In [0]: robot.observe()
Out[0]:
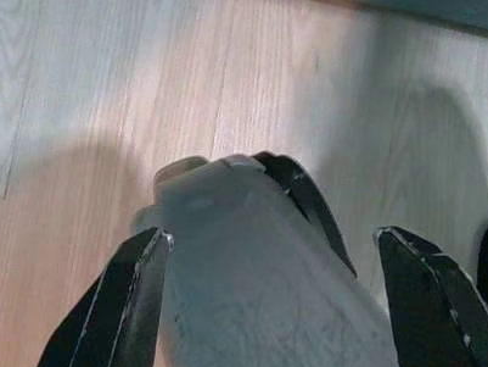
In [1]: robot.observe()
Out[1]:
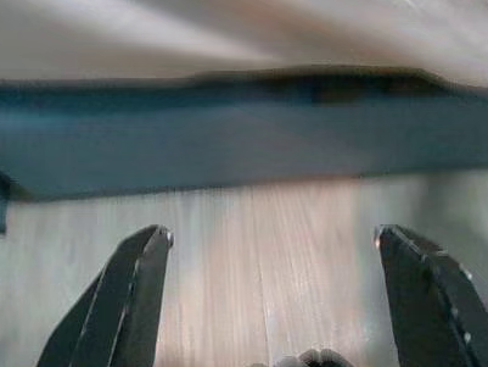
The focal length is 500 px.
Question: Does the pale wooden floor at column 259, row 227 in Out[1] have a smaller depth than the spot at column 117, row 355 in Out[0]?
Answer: No

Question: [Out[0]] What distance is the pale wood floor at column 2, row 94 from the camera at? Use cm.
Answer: 49.6

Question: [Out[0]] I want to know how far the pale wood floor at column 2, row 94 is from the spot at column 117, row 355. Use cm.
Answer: 49.4

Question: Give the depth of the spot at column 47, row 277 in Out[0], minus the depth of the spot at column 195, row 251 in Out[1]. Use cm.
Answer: -8.6

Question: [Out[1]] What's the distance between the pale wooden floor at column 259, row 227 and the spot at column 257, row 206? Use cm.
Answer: 2.6

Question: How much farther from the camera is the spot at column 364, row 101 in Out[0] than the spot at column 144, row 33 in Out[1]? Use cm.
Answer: 27.5

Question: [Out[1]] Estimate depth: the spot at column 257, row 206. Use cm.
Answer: 60.3

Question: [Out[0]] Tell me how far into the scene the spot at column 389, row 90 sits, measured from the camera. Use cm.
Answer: 55.8

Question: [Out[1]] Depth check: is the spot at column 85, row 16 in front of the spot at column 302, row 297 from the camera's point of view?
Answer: Yes

